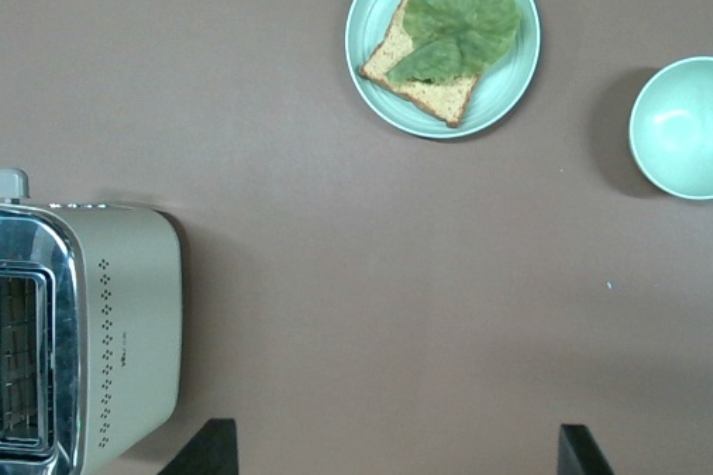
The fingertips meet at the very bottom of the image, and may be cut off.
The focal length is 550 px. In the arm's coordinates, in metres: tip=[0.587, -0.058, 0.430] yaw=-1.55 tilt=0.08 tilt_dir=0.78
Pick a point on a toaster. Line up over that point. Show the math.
Toaster: pixel (76, 340)
Going straight down, the gripper lands at: (446, 292)
Error right in the image ≈ -0.293 m
Error up in the image ≈ -0.017 m
Image right, in the arm's axes = (cos(yaw), sin(yaw)) = (cos(-1.55), sin(-1.55)) = (0.021, -1.000)
Image up, in the arm's axes = (-sin(yaw), cos(yaw)) = (1.000, 0.021)
Move = error right × image right + error up × image up = -0.293 × (0.021, -1.000) + (-0.017) × (1.000, 0.021) = (-0.023, 0.293) m
New position = tip + move = (0.587, -0.058) + (-0.023, 0.293) = (0.564, 0.235) m
Length of the move = √((-0.023)² + 0.293²) = 0.294 m
Already lined up (within 0.02 m)? 0.294 ≥ 0.02, so no
